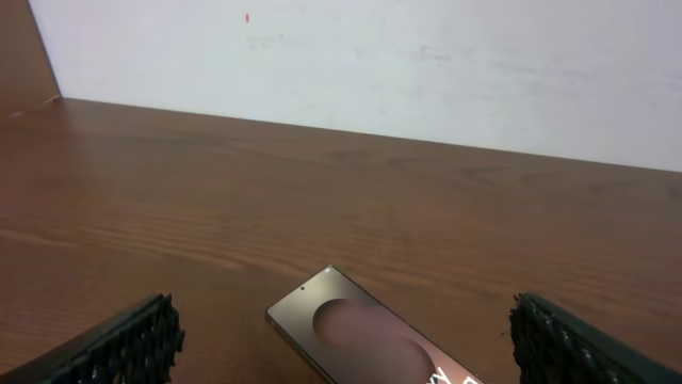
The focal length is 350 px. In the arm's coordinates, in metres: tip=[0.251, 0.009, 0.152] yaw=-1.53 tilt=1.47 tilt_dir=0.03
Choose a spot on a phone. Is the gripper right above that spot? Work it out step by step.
Phone: pixel (363, 348)
Going straight down, the gripper lands: below the picture
Offset right in the picture ≈ 0.033 m
Offset up in the picture ≈ 0.093 m
Picture right, in the arm's axes = (cos(yaw), sin(yaw)) = (cos(-1.53), sin(-1.53)) = (0.041, -0.999)
Picture up, in the arm's axes = (-sin(yaw), cos(yaw)) = (0.999, 0.041)
Move = offset right * picture right + offset up * picture up = 0.033 * (0.041, -0.999) + 0.093 * (0.999, 0.041) = (0.094, -0.029) m
Target = tip + move = (0.251, 0.009) + (0.094, -0.029) = (0.345, -0.020) m
Length of the move = sqrt(0.094^2 + (-0.029)^2) = 0.098 m
Lined up (within 0.02 m)? 0.098 >= 0.02, so no
